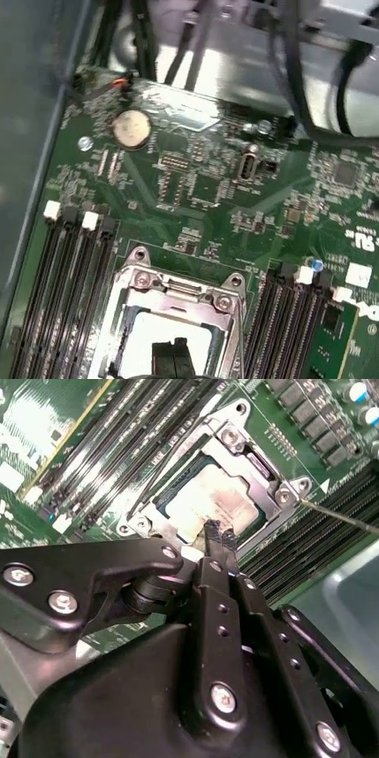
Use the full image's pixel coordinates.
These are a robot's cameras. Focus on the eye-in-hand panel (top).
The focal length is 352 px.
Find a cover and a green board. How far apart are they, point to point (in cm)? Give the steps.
Cover: pixel (180, 299), depth ≈ 19.1 cm
Green board: pixel (206, 194), depth ≈ 19.7 cm
Offset across the image ≈ 5.9 cm
Depth offset = 19.7 - 19.1 = 0.6 cm
Straight-line distance = √(offset across the image² + depth offset²) = √(5.9² + 0.6²) = 5.9 cm
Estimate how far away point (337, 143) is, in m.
0.19
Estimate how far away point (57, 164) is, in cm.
19.8
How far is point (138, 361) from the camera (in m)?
0.19
